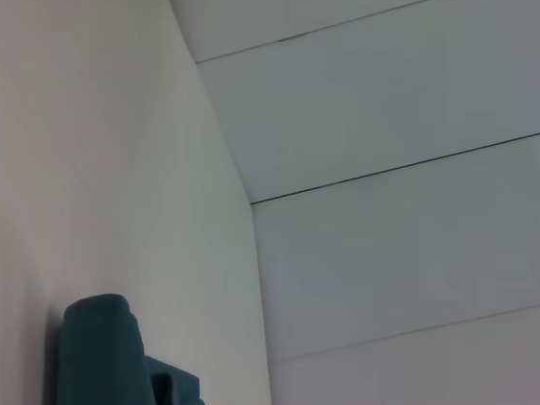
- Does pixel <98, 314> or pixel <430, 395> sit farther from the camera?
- My answer is pixel <430, 395>.
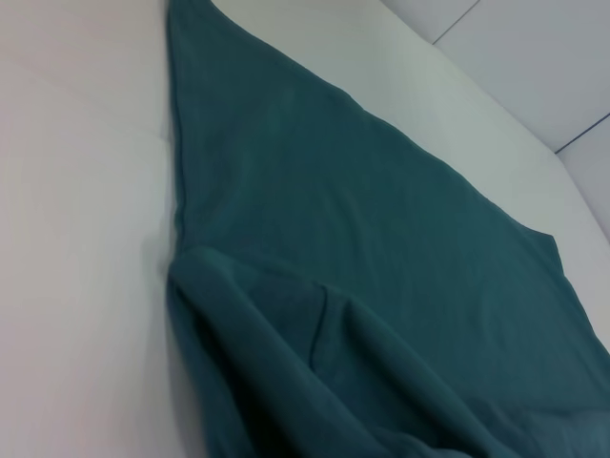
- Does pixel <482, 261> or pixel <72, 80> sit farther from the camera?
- My answer is pixel <482, 261>.
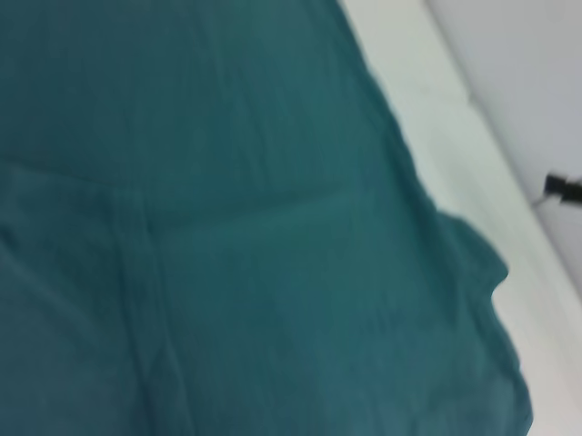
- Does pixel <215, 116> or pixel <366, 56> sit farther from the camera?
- My answer is pixel <366, 56>.
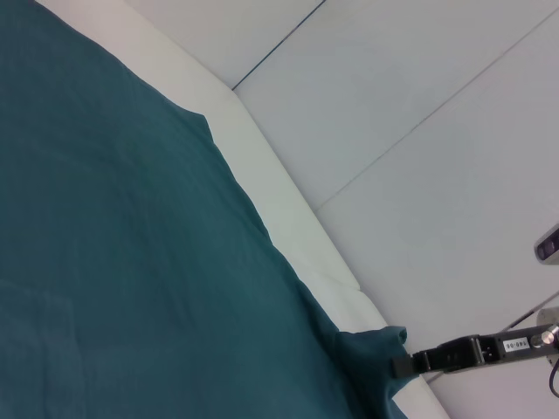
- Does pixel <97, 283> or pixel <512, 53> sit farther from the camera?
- My answer is pixel <512, 53>.
